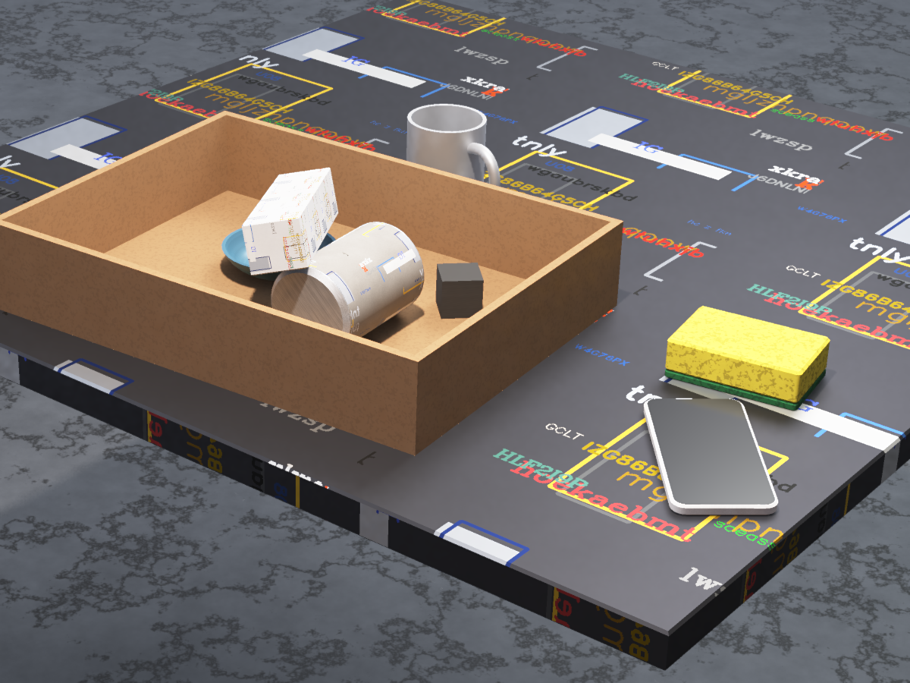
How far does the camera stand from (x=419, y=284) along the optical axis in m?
1.69

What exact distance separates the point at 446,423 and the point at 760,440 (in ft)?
0.75

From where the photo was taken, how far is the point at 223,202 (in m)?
1.90

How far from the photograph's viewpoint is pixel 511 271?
1786mm

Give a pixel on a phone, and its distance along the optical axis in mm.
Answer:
(709, 457), 1517 mm

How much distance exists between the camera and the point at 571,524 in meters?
1.45

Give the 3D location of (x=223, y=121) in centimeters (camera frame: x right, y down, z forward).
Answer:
(-20.4, -19.3, 189.1)

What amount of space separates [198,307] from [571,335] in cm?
30.1

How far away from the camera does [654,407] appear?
1581 mm

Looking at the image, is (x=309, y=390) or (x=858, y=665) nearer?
(x=309, y=390)

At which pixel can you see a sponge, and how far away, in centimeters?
(747,357), 160.4 centimeters

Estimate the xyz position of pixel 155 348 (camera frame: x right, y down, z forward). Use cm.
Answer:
(-22.6, 0.5, 162.4)

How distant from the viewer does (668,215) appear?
75.53 inches

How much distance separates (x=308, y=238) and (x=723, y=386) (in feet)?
1.09

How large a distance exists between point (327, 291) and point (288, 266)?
34 millimetres

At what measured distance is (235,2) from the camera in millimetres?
4680

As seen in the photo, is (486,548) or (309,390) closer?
(486,548)

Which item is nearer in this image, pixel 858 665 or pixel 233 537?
pixel 858 665

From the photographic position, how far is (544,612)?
1397 mm
